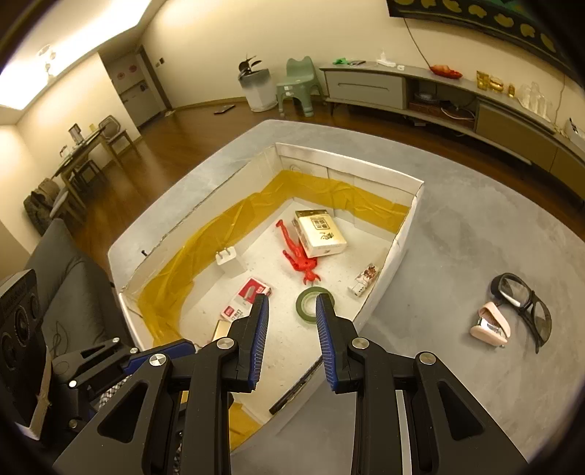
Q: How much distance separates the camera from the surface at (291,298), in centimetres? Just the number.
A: 29.1
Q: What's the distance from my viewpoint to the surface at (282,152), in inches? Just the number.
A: 12.2
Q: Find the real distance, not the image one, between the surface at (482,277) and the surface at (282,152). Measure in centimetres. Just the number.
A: 34.4
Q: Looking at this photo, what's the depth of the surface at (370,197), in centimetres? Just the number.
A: 25.7
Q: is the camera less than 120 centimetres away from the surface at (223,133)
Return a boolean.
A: false
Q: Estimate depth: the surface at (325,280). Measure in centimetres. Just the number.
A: 29.2
